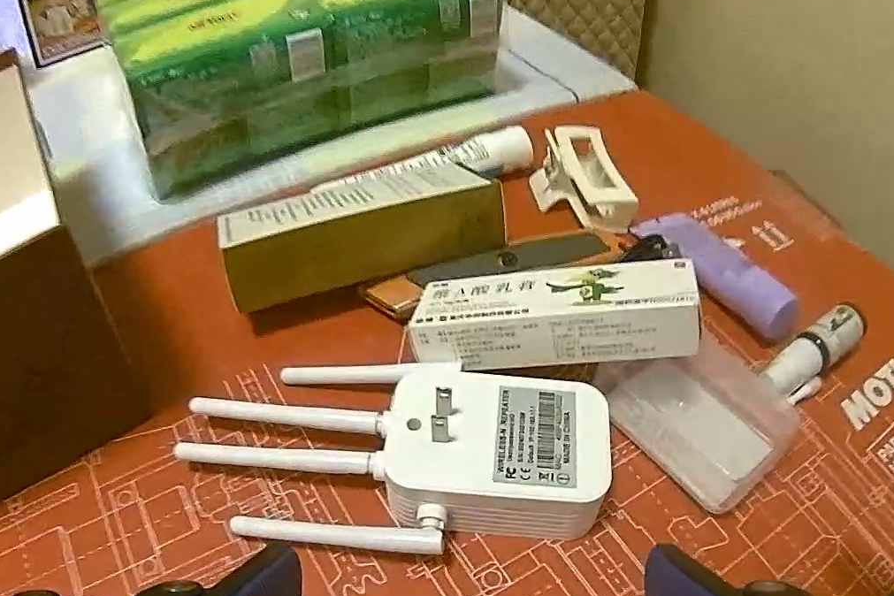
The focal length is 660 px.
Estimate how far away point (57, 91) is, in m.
0.488
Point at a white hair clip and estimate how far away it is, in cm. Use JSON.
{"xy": [583, 171], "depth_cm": 37.9}
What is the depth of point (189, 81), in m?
0.334
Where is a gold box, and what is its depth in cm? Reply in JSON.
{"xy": [362, 247], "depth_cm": 31.6}
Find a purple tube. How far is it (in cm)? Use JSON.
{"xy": [742, 278], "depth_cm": 33.2}
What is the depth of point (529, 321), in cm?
27.6
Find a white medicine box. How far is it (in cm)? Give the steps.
Pixel: (556, 317)
Edge pixels: (408, 329), (701, 305)
Apparent span = √((701 - 408)² + (329 - 305)²) = 294 px
Physical span ≈ 12.6 cm
Distance = focal length × physical span / apparent span = 660 × 12.6 / 294 = 28.3 cm
